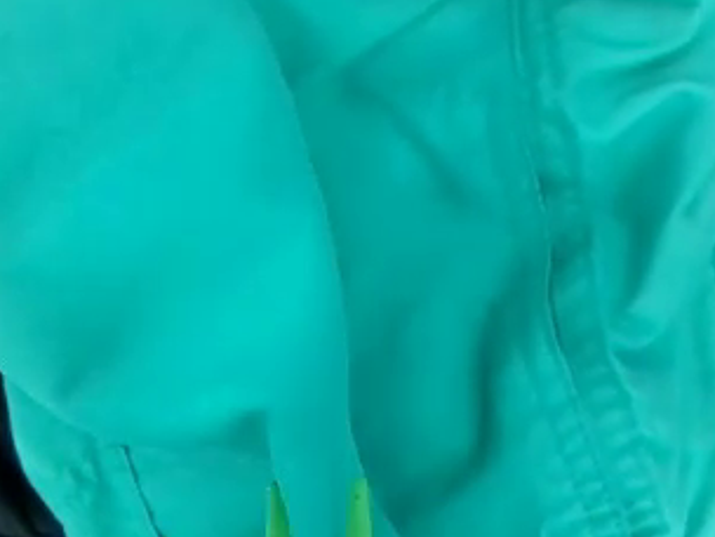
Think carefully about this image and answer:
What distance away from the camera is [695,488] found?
216 mm

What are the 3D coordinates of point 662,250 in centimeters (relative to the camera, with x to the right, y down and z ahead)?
(7.5, -0.5, 20.4)

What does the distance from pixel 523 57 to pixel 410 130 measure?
33mm

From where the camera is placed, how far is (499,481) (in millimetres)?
208

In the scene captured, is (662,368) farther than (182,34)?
Yes

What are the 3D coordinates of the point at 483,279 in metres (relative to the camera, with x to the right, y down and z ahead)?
(0.031, 0.002, 0.211)

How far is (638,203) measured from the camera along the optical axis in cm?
20.5

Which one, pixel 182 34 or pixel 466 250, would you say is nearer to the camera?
pixel 182 34

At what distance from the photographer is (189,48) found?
6.10 inches

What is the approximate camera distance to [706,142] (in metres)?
0.20

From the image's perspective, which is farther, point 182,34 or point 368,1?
point 368,1

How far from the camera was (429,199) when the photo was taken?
0.21 meters

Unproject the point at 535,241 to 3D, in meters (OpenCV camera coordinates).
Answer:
(0.044, -0.007, 0.209)

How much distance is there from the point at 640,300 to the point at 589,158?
3.7 cm

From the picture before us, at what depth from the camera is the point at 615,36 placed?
7.65 inches

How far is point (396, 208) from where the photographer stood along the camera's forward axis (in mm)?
211

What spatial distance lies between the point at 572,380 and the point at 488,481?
3.3 cm

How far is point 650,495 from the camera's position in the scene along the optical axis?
0.20 meters

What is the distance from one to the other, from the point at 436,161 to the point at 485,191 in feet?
0.05

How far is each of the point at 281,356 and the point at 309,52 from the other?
82 mm
